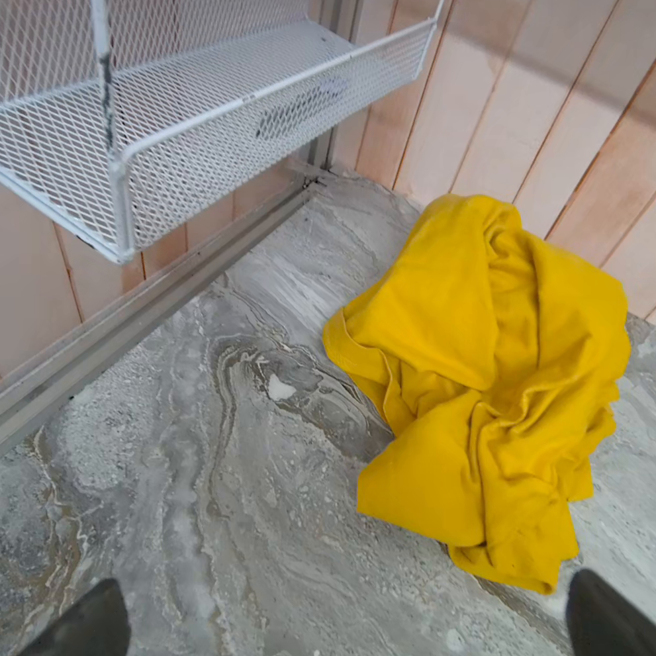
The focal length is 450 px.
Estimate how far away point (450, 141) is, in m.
0.49
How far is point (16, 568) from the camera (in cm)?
22.1
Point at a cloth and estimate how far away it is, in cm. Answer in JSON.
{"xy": [479, 390], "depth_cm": 30.7}
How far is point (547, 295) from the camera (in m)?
0.28
